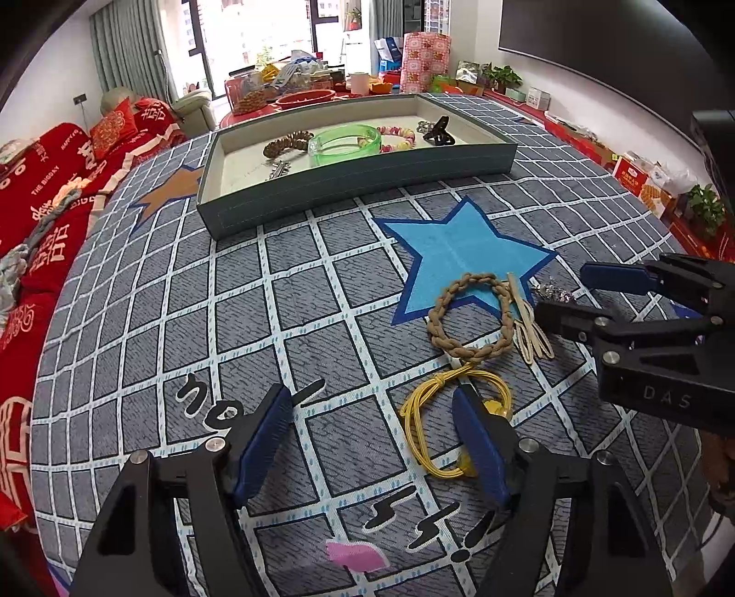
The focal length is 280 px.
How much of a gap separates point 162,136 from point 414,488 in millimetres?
2201

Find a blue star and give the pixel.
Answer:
[463,256]

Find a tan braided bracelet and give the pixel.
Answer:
(471, 318)

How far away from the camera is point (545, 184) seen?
0.234 metres

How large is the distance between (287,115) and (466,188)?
25.6 cm

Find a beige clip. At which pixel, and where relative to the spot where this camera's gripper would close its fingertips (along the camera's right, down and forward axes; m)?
(528, 326), offset (0.087, -0.028, 0.008)

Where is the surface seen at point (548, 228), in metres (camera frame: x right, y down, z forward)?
(0.145, -0.070, 0.192)

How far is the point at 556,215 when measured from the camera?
20.4 cm

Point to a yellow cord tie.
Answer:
[441,413]

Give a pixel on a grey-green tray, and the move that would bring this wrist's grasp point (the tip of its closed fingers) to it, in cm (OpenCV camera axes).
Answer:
[362,177], offset (-0.6, -13.8, 6.7)

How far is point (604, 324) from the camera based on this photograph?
0.091 metres

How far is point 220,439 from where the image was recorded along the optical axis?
7.3 centimetres

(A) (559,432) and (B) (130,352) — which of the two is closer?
(A) (559,432)

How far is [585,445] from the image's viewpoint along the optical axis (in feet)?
0.329

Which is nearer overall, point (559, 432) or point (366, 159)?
point (559, 432)

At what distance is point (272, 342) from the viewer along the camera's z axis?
141 millimetres

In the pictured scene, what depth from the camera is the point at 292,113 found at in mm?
294

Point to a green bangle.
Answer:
(344, 143)

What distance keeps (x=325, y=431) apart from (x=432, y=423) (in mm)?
47

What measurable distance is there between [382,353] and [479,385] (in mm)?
50

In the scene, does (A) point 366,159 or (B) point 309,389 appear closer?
(B) point 309,389

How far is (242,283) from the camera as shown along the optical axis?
0.165 m

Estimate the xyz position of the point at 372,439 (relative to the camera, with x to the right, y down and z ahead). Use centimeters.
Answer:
(0.1, 5.3, 11.3)
